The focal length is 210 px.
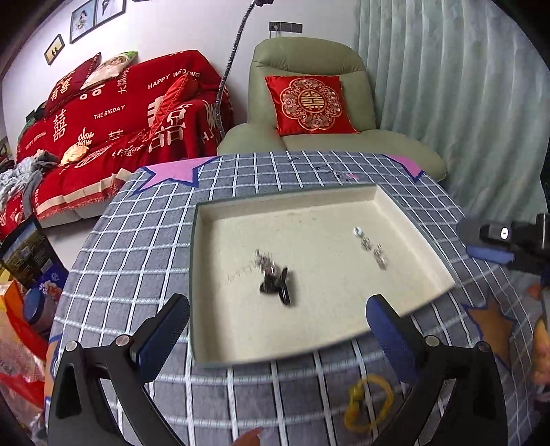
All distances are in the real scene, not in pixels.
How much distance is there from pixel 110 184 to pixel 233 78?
111.0 cm

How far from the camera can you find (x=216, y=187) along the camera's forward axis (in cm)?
36.3

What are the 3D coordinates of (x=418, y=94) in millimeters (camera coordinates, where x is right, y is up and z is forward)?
(738, 739, 748)

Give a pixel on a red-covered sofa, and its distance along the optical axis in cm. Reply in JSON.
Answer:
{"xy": [113, 126], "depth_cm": 102.3}

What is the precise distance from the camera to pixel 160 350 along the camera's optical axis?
0.226ft

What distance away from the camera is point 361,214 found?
0.312m

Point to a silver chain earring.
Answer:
[372, 248]

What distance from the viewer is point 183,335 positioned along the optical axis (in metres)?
0.177

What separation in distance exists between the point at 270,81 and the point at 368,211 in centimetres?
97.0

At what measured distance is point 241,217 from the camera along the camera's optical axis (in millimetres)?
299

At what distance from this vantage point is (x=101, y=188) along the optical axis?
77.2 cm

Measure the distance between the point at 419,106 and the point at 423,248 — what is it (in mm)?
1046

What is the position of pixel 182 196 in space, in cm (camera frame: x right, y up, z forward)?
(-16.9, 6.8, 34.5)

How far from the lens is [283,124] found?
0.906 m

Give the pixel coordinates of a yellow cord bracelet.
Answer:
[370, 404]

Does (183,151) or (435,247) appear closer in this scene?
(435,247)

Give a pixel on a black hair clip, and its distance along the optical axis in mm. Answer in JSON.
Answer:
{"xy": [277, 286], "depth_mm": 206}

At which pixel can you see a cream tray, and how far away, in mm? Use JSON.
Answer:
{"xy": [213, 343], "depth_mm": 172}

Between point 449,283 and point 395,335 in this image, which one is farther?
point 449,283

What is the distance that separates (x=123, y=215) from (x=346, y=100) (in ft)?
3.853

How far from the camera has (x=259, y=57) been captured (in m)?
0.906

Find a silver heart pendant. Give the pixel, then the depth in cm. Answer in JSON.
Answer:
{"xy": [263, 261], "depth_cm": 23.6}

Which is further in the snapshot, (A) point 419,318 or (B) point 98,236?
(B) point 98,236
